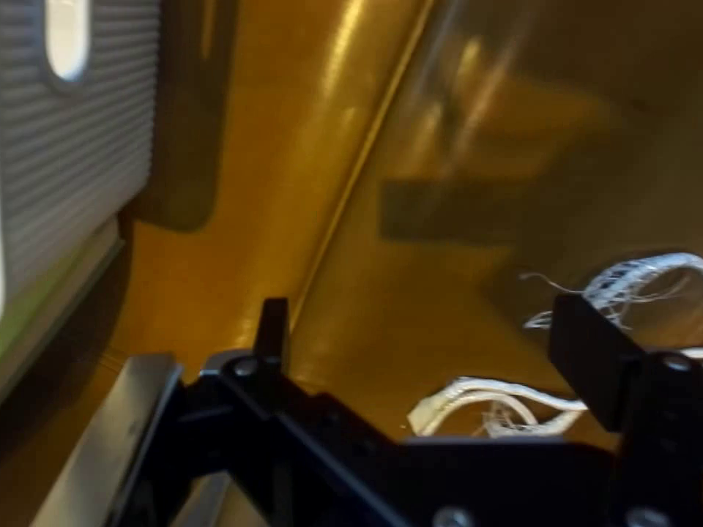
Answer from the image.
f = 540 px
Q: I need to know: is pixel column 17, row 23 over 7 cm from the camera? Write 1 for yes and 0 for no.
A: 1
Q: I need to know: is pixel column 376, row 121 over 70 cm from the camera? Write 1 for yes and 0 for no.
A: 0
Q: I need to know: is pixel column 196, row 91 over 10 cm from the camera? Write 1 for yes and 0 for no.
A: 1
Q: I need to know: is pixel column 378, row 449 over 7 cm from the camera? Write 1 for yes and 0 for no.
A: 1
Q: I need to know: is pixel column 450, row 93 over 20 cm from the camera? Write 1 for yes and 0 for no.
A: 1
